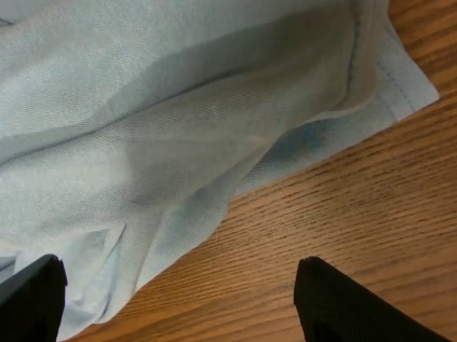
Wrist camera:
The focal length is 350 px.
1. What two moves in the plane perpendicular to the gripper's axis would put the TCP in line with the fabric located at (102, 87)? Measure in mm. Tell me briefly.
The gripper should go 33 mm left and 32 mm up.
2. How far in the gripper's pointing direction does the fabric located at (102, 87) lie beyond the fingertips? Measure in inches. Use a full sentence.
Only counting the approach direction, the fabric located at (102, 87) is forward of the fingertip plane by 2.9 in.
